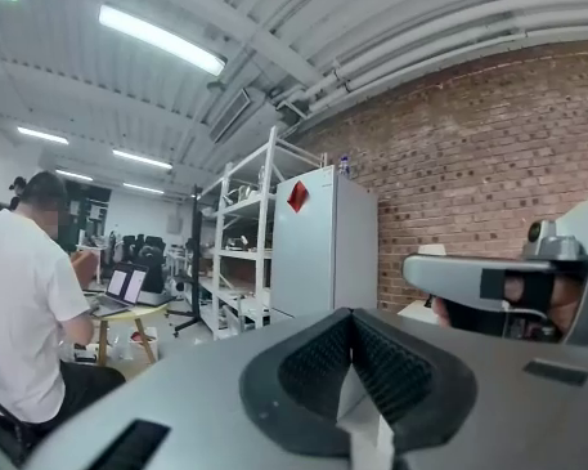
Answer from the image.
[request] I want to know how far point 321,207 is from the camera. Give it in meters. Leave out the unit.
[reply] 1.012
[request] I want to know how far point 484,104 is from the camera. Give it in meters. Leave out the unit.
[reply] 0.720
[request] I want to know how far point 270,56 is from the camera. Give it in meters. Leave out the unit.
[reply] 1.361
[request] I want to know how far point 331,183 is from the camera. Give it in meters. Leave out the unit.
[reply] 0.972
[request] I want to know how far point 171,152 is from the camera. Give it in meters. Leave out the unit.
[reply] 3.759
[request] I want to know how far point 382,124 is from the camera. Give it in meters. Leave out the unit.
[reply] 1.374
